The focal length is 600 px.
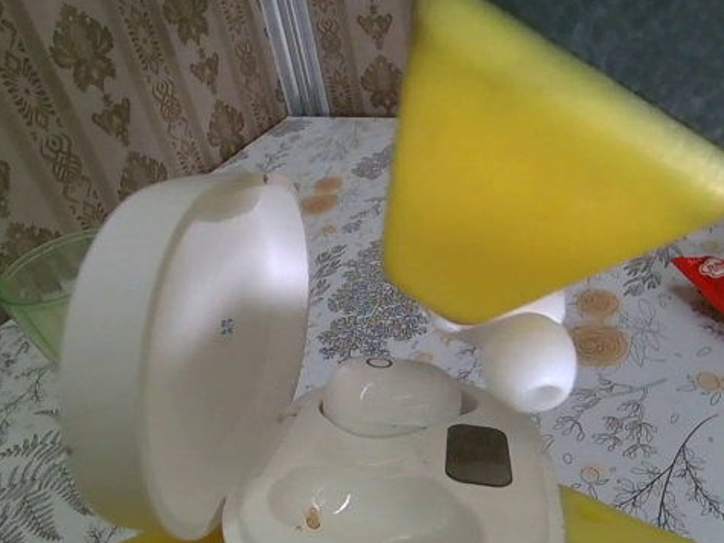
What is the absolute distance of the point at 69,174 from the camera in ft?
1.822

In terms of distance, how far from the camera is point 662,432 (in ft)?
0.956

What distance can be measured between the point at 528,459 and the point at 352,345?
0.321 metres

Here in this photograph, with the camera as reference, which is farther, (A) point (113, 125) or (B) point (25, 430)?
(A) point (113, 125)

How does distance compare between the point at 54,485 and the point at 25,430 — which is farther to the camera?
the point at 25,430

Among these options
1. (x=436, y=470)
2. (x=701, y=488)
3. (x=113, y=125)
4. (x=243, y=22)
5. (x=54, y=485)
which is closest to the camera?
(x=436, y=470)

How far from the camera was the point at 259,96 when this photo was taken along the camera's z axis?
773mm

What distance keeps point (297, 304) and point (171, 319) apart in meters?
0.033

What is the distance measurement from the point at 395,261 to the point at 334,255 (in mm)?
423

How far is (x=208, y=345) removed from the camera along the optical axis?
0.077 m

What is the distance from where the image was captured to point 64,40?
0.541 metres

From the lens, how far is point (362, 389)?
0.085 m

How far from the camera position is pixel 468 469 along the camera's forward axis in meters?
0.072

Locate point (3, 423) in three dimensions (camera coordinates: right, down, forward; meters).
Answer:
(-0.235, 0.100, 0.392)

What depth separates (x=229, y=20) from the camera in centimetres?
71.3

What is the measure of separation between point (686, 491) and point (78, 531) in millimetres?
305

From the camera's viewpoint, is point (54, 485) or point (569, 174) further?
point (54, 485)

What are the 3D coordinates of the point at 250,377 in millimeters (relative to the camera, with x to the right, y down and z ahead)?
(-17, 16, 89)

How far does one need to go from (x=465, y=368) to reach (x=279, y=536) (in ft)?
1.004

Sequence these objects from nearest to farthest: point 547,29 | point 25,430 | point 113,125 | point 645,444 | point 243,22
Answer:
point 547,29 → point 645,444 → point 25,430 → point 113,125 → point 243,22

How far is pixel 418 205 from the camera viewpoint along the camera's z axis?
6.2cm

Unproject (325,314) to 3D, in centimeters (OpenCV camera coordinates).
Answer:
(-2.6, 3.1, 42.6)
